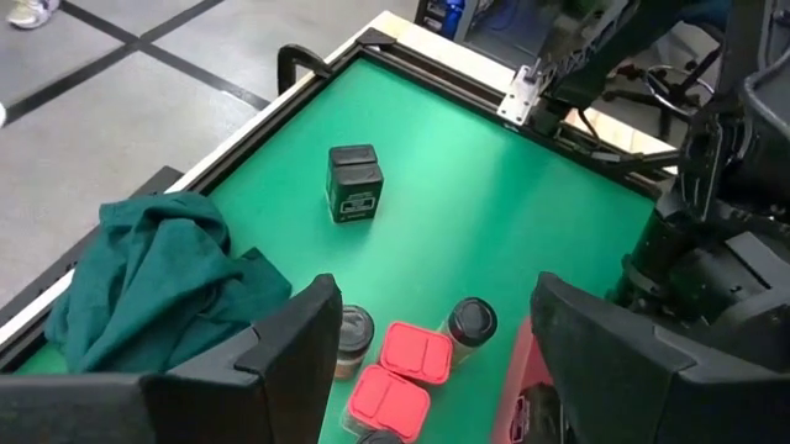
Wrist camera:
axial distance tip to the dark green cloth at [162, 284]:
234 mm
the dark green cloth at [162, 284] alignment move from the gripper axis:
left 233 mm; down 123 mm
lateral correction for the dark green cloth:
left
